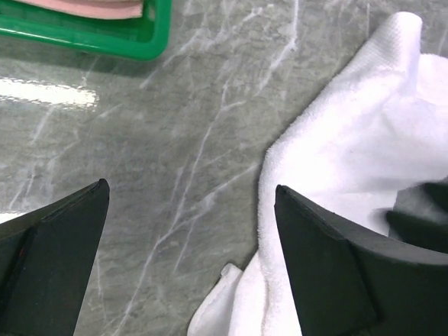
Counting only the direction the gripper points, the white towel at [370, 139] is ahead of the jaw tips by 14.9 centimeters.
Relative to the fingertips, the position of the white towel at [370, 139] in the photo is higher.
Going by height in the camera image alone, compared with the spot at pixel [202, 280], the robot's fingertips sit higher.
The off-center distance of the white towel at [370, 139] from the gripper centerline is 19.5 centimeters right.
